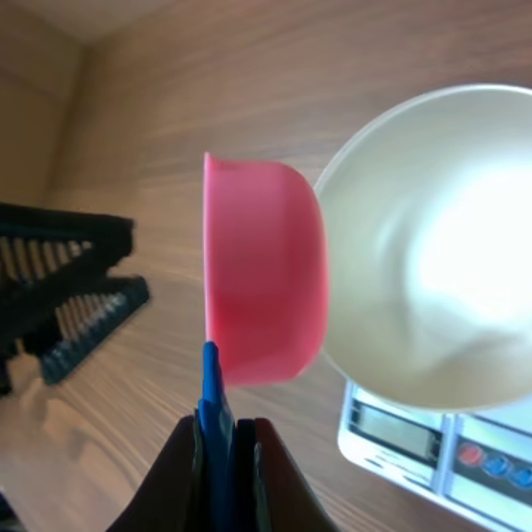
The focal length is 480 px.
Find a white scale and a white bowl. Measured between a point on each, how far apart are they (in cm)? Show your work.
White scale: at (515, 464), depth ≈ 26.7 cm
White bowl: at (481, 191), depth ≈ 28.5 cm
Offset across the image ≈ 15.7 cm
Depth offset = 28.5 - 26.7 = 1.8 cm
Distance = √(offset across the image² + depth offset²) = √(15.7² + 1.8²) = 15.8 cm
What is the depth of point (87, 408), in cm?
63.5
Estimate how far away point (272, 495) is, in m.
0.064
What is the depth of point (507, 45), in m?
0.334
